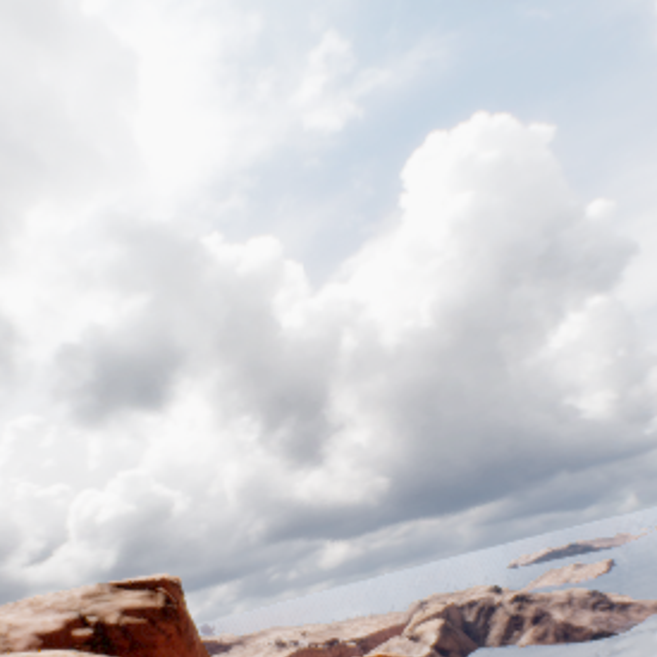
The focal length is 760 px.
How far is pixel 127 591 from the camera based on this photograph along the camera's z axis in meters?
35.2

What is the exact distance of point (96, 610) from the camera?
32.9m

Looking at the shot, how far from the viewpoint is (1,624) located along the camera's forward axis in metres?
29.3

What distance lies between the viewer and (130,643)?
31446 millimetres

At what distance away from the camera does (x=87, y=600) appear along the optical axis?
3374 cm
